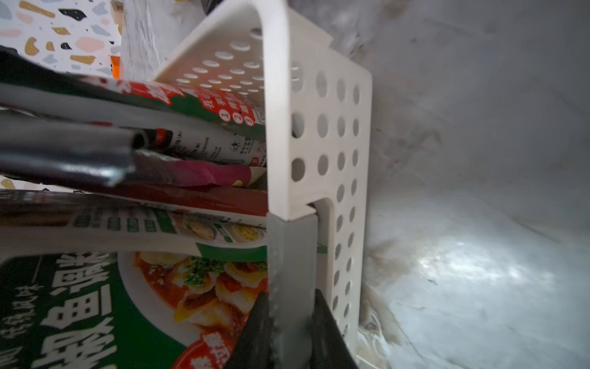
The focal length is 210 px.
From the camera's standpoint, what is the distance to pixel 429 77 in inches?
4.04

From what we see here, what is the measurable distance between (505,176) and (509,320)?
6.5 cm

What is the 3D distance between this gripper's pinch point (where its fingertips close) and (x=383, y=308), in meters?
0.09

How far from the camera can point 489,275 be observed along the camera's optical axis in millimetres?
99

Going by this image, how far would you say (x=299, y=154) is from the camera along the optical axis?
0.218 feet

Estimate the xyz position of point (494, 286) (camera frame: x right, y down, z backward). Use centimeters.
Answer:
(9.8, 4.6, -9.9)

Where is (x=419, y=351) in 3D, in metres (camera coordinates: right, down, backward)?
(0.085, 0.103, -0.136)

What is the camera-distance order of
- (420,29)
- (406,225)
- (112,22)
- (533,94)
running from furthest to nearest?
(112,22) → (406,225) → (420,29) → (533,94)

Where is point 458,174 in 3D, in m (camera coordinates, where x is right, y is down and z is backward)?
(0.083, -0.004, -0.101)

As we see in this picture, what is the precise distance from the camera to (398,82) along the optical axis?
0.368ft

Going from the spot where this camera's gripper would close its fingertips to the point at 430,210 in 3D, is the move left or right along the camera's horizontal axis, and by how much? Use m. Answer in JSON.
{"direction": "right", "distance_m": 0.076}

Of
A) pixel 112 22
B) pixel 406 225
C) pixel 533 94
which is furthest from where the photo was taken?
pixel 112 22

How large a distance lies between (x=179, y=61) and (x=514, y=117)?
16.1cm

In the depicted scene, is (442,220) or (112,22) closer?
(442,220)

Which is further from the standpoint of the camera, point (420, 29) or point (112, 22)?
point (112, 22)

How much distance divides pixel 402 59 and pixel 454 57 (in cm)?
2.3

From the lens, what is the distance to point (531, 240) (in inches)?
3.42

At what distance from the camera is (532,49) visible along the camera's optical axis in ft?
0.26

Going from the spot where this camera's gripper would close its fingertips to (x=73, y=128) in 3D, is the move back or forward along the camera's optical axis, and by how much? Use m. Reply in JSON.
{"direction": "back", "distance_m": 0.021}

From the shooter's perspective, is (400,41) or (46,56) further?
(46,56)

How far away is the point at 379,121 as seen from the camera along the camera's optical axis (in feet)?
0.40

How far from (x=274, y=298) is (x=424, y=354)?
132 mm

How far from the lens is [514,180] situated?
0.286ft

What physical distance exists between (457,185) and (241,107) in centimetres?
12.8

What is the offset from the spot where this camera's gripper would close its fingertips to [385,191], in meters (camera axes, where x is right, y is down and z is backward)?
(0.058, -0.046, -0.032)

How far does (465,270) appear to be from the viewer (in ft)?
0.35
